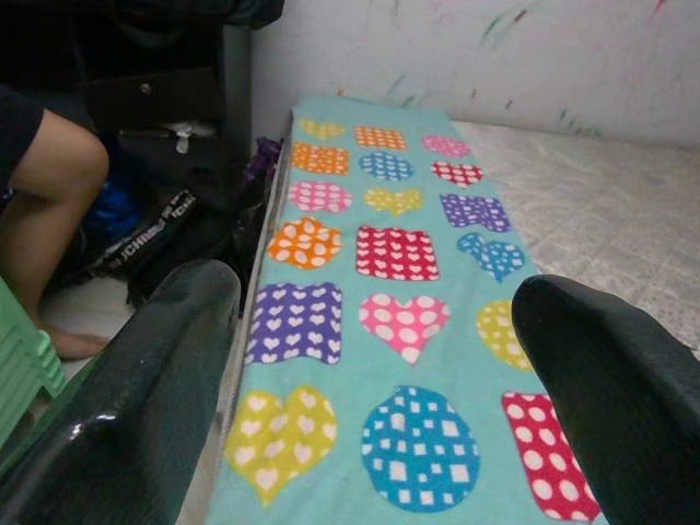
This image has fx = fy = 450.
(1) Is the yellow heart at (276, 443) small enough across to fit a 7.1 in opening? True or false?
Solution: true
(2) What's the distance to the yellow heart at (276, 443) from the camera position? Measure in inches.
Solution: 17.4 in
